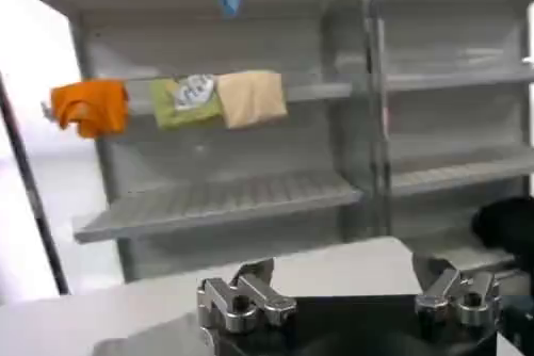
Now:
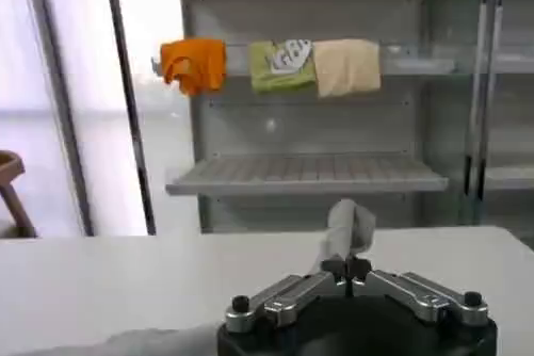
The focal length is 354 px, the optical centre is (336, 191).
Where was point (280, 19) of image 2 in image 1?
[183, 51]
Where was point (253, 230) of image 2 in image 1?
[180, 265]
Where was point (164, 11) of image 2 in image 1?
[53, 47]
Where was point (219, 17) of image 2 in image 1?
[116, 53]
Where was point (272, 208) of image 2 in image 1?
[198, 239]
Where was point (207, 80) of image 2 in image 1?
[108, 122]
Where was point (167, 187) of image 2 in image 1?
[76, 234]
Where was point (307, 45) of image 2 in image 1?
[210, 79]
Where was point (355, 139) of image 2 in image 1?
[273, 161]
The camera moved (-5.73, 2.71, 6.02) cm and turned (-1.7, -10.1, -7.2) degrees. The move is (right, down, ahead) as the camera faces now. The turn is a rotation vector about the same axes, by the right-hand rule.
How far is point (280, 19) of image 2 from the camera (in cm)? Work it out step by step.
Match in image 1: (183, 51)
Lens distortion: small
Without the rotation = (183, 51) rotated by (1.7, 10.1, 7.2) degrees = (269, 33)
Shift in y = 33 - 19 = 14 px
Pixels from centre = 33 - 191 = -158 px
Depth = (focal length × move down - pixels from centre × move ahead) / shift = (354 × 2.71 - (-158) × 6.02) / 14 = (959.34 - (-951.16)) / 14 = 1910.5 / 14 = 136.5 cm
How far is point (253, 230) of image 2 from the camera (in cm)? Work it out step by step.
Match in image 1: (180, 265)
Lens distortion: small
Without the rotation = (180, 265) rotated by (1.7, 10.1, 7.2) degrees = (244, 235)
Shift in x = 244 - 253 = -9 px, too small to triangulate
Depth by eye ≈ 152.6 cm
